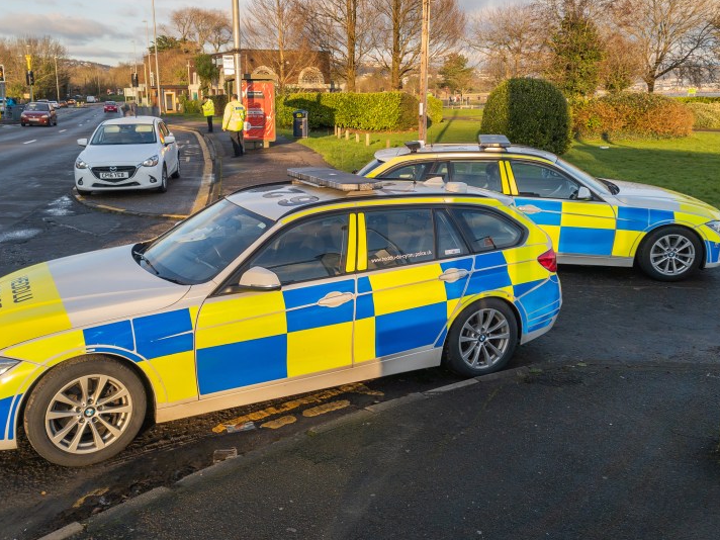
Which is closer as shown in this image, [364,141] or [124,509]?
[124,509]

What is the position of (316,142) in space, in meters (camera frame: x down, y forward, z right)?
(-4.85, 26.16, -1.67)

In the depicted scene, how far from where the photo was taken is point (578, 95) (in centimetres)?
3240

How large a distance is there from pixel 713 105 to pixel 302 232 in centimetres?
3695

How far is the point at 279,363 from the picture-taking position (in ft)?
14.7

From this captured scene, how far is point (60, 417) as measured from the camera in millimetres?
3909

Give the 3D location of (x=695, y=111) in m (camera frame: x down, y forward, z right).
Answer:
(-7.85, 34.76, 16.59)

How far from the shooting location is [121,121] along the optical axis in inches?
601

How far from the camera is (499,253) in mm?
5423

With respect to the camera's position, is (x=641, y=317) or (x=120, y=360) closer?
(x=120, y=360)

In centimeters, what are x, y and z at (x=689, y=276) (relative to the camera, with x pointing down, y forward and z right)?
(7, 854, 396)

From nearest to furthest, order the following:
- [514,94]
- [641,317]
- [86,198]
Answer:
[641,317]
[86,198]
[514,94]

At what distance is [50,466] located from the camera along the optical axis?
13.3 ft

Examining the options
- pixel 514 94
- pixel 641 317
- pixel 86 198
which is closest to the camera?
pixel 641 317

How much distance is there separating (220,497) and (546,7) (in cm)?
3549

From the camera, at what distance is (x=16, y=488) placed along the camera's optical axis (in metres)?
3.81

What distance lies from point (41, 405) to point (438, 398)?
2.59 metres

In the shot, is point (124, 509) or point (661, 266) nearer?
point (124, 509)

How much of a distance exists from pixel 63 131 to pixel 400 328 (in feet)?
129

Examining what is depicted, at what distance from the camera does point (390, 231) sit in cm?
503

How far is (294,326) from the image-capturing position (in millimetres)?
4492

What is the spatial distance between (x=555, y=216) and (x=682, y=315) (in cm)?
177

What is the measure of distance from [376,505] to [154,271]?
2.18 metres
